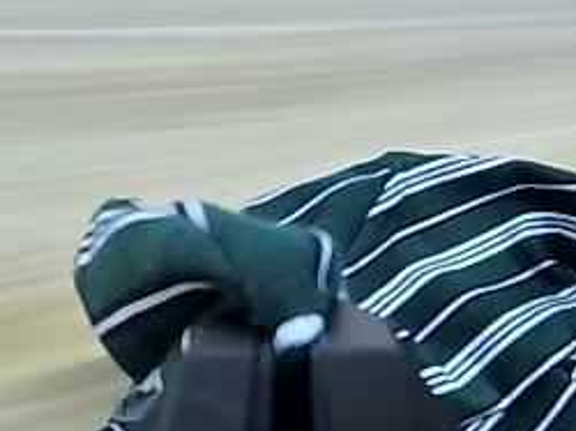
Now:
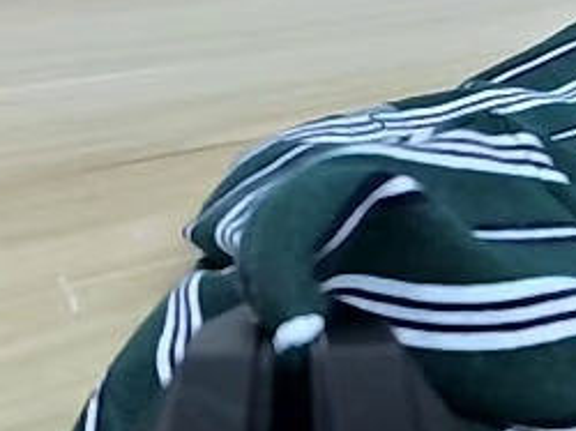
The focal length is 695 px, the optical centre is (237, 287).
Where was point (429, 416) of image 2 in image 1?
on the gripper
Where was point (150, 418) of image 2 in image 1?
on the gripper
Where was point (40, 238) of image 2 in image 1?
out of view
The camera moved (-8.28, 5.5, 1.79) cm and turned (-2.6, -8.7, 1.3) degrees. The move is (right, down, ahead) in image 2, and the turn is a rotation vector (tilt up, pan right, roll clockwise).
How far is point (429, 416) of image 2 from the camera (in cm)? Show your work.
Match in image 1: it moves with the camera, so can't triangulate
Estimated depth ~ 7.0 cm
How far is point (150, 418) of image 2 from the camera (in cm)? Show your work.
Match in image 1: it moves with the camera, so can't triangulate
Estimated depth ~ 7.5 cm
